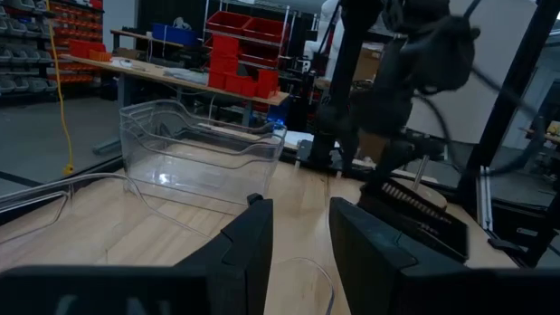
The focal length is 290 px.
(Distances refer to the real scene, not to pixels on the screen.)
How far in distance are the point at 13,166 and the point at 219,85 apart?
154.6 cm

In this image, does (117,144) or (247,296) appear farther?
(117,144)

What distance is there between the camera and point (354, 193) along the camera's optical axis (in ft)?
2.096

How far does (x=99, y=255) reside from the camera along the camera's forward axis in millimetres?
328

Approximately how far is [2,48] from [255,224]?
13.807ft

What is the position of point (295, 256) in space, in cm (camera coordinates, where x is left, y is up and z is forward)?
(-2.1, -13.5, 39.6)

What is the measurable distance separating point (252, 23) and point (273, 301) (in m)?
2.253

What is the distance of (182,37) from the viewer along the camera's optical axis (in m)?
3.418

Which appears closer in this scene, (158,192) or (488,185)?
(158,192)

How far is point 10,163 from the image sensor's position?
6.755 feet

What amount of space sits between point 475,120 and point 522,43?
18.2 centimetres

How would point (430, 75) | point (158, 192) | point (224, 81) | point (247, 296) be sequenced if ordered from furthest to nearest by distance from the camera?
point (224, 81) > point (158, 192) > point (430, 75) > point (247, 296)

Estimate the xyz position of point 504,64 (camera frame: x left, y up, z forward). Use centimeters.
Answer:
(-39.5, 16.3, 51.2)

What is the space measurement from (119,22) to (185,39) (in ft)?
4.298

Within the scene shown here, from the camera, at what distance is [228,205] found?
1.601ft

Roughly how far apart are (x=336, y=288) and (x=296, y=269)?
0.054 meters

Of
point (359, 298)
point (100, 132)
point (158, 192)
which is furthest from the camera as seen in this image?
point (100, 132)

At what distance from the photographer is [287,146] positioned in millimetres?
842

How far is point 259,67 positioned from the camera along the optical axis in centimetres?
220.0

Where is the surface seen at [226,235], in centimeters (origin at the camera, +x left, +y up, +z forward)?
(1.3, -1.9, 7.2)

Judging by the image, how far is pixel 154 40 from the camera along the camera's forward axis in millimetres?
3516

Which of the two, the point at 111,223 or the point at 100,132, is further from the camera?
the point at 100,132

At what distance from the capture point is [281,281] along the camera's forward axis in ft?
1.122
